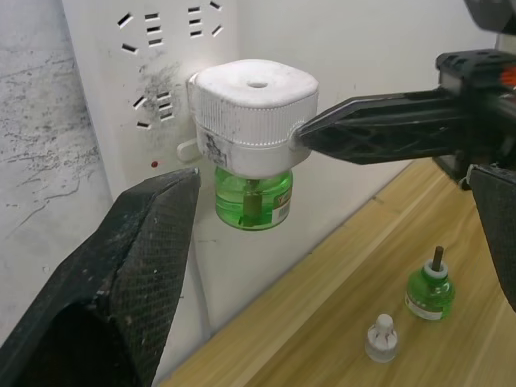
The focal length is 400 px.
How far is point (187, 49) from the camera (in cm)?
23.0
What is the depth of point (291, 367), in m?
0.350
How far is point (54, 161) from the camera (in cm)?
22.4
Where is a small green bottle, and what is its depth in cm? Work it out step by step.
Location: (429, 287)
Opposite edges: (426, 319), (438, 246)
Size in pixels = sqrt((438 - 426)^2 + (319 - 246)^2) = 74 px
Actual size ≈ 7.3 cm
Distance = focal length * actual size / size in pixels = 400 * 7.3 / 74 = 39.5 cm
